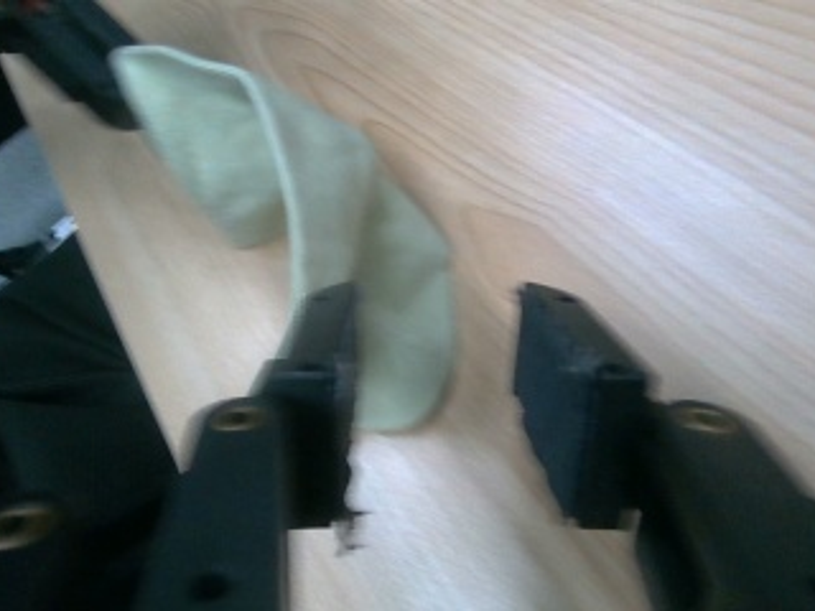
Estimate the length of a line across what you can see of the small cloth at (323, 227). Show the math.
Actual size ≈ 12.2 cm
Endpoints: (199, 59), (441, 387)
Apparent size = √((441 − 199)² + (387 − 59)²) = 408 px
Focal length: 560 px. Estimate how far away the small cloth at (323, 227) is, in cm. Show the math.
Distance = focal length × actual size ÷ apparent size = 560 × 12.2 ÷ 408 = 16.7 cm
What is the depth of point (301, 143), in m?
0.158
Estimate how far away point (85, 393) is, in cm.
25.3
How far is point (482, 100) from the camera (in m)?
0.192
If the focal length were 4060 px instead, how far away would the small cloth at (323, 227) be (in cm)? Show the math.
Distance = focal length × actual size ÷ apparent size = 4060 × 12.2 ÷ 408 = 121.4 cm
